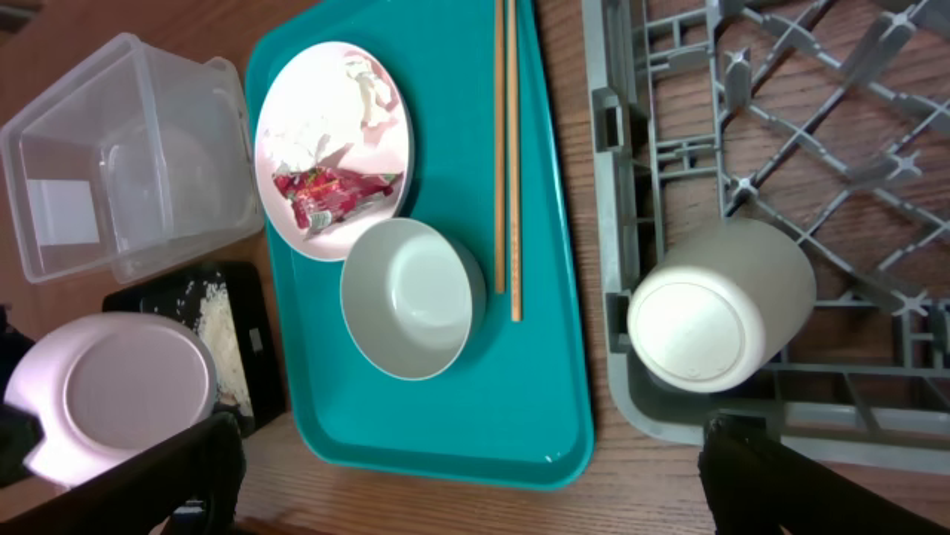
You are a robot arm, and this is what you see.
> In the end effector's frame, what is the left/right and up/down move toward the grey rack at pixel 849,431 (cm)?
15.3 cm to the right, 7.0 cm down.
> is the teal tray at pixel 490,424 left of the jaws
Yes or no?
No.
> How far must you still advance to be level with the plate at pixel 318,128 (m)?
0.378 m.
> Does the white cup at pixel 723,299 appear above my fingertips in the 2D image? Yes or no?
Yes.
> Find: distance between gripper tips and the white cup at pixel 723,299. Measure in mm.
139 mm.
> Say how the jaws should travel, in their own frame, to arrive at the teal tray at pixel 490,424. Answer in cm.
1.4 cm to the right, 20.2 cm down, 22.4 cm forward.
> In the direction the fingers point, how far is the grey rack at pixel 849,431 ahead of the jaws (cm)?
7.7 cm.
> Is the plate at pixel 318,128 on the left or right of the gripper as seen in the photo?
Left.
